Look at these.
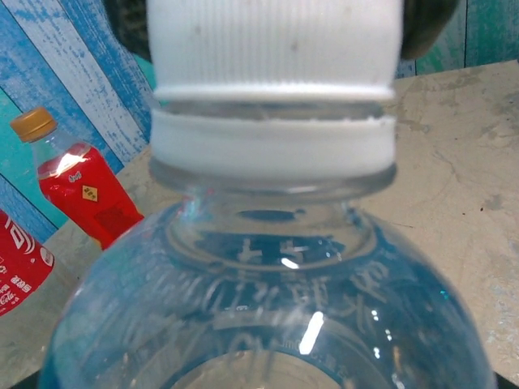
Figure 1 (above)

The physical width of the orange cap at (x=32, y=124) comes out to 29 mm.
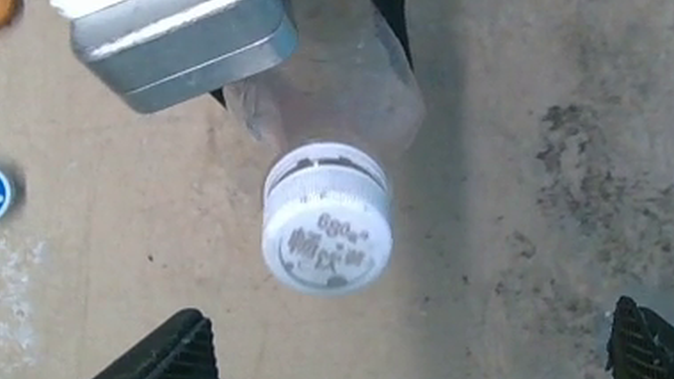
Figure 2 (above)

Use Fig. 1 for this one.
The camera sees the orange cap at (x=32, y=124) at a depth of 254 mm.
